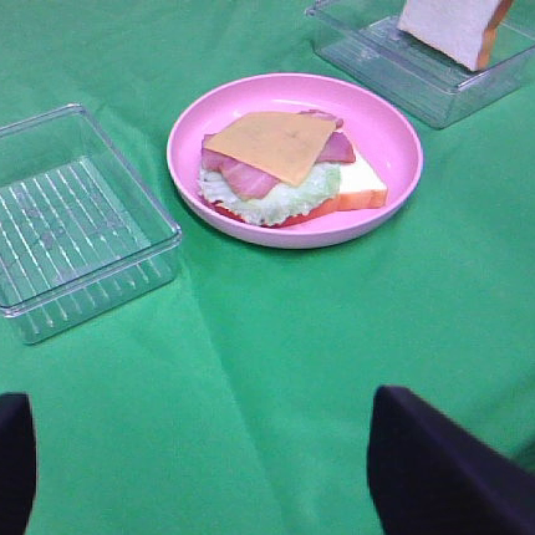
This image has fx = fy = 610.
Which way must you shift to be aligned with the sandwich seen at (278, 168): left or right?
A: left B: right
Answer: B
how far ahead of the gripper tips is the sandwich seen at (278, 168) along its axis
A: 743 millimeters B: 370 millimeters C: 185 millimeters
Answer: B
